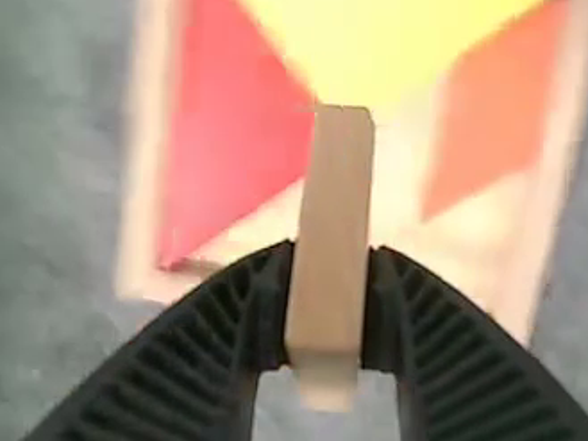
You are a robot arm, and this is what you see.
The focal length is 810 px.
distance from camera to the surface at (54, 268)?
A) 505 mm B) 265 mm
B) 265 mm
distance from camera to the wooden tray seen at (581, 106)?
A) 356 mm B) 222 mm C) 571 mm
B) 222 mm
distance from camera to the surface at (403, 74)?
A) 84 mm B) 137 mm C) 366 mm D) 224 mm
D) 224 mm
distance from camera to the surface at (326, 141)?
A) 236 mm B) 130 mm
B) 130 mm
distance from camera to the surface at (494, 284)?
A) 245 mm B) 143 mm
A) 245 mm
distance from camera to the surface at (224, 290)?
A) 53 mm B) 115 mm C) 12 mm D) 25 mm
B) 115 mm
